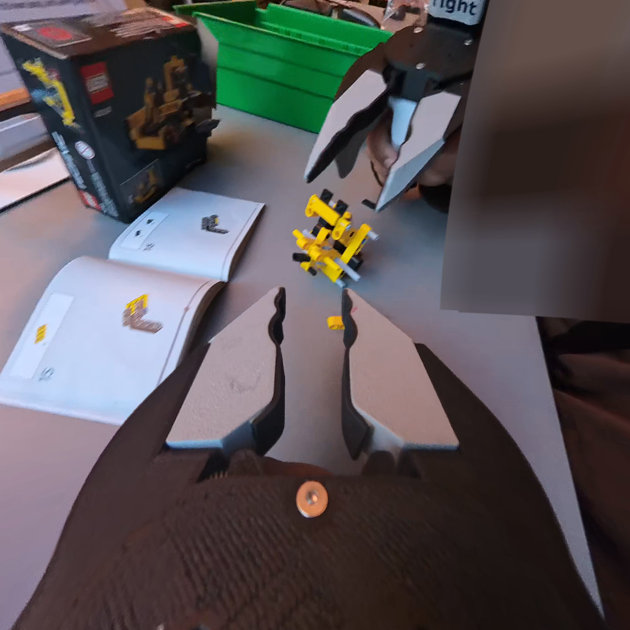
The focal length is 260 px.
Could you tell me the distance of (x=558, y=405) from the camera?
0.201 meters

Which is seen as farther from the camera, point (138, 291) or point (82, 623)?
point (138, 291)

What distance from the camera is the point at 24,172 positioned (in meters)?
0.274

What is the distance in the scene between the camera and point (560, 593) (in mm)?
42

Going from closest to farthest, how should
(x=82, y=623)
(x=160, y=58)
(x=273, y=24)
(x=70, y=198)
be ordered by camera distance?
(x=82, y=623) < (x=160, y=58) < (x=70, y=198) < (x=273, y=24)

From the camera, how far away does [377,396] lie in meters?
0.075

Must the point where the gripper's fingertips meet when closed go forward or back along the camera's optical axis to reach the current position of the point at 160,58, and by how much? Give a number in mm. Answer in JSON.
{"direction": "forward", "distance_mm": 61}

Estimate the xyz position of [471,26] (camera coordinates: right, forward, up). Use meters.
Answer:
(0.114, 0.194, 0.212)

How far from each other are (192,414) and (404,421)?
0.182ft

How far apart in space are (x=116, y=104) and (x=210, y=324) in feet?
0.573

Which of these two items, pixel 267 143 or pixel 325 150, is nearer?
pixel 325 150

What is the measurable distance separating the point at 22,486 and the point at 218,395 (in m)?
0.147

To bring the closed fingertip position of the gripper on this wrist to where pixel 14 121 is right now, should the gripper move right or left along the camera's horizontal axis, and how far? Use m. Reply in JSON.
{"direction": "left", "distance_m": 0.210}

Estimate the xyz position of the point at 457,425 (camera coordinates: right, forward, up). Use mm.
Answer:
(36, 67, -28)

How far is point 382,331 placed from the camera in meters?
0.099

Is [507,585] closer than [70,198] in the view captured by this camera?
Yes

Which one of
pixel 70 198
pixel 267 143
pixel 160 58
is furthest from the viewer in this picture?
pixel 267 143

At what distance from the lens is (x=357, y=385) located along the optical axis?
0.256ft

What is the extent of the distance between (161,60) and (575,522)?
43.0 centimetres

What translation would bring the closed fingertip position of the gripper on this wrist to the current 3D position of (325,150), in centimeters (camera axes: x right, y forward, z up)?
(0.8, 3.5, 10.1)

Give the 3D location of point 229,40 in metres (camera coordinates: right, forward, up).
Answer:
(-0.118, 0.364, 0.378)

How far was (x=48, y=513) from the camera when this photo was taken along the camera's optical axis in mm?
128

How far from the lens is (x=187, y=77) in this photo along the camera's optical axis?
0.808 feet

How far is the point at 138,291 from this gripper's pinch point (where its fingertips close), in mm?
122

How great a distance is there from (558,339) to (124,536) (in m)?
0.309

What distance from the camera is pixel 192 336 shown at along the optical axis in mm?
175

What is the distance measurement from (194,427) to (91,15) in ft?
0.994
